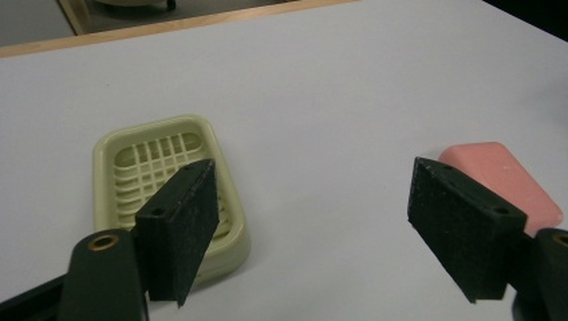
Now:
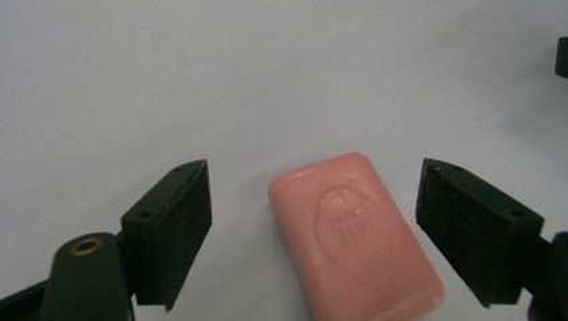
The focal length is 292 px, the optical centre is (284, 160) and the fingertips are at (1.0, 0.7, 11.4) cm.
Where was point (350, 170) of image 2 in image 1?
[493, 150]
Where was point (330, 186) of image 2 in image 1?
[483, 156]
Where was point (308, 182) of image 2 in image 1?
[470, 151]
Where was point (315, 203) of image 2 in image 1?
[478, 162]
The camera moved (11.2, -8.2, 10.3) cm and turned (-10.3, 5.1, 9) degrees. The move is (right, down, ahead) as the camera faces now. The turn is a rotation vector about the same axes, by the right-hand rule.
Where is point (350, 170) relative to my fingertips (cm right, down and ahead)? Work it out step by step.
In image 1: (493, 150)
Lens distortion: small
With the camera's turn undone = (493, 150) rotated by (10.3, -5.1, -9) degrees = (454, 69)
Parallax in x = 454 - 350 = 104 px
Pixels from centre = 454 - 284 = 170 px
Depth = (focal length * move right - pixels from centre * move ahead) / parallax = (292 * 11.2 - 170 * 10.3) / 104 = (3270.4 - 1751) / 104 = 1519.4 / 104 = 14.6 cm
Right of the camera = (x - centre x) * depth / focal length = (350 - 284) * 14.6 / 292 = 3.3 cm
Down from the camera = (y - centre y) * depth / focal length = (170 - 160) * 14.6 / 292 = 0.5 cm
Offset = (right, down, depth) - fingertips = (3.3, 0.5, 14.6) - (1.0, 0.7, 11.4) = (2.3, -0.2, 3.2) cm
Would the fingertips close on that exact spot? no
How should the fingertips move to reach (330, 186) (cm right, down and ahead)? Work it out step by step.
In image 1: (483, 156)
Lens distortion: small
With the camera's turn undone = (483, 156) rotated by (10.3, -5.1, -9) degrees = (445, 76)
Parallax in x = 445 - 330 = 115 px
Pixels from centre = 445 - 284 = 161 px
Depth = (focal length * move right - pixels from centre * move ahead) / parallax = (292 * 11.2 - 161 * 10.3) / 115 = (3270.4 - 1658.3) / 115 = 1612.1 / 115 = 14.0 cm
Right of the camera = (x - centre x) * depth / focal length = (330 - 284) * 14.0 / 292 = 2.2 cm
Down from the camera = (y - centre y) * depth / focal length = (186 - 160) * 14.0 / 292 = 1.2 cm
Offset = (right, down, depth) - fingertips = (2.2, 1.2, 14.0) - (1.0, 0.7, 11.4) = (1.2, 0.5, 2.6) cm
Would the fingertips close on that exact spot? no
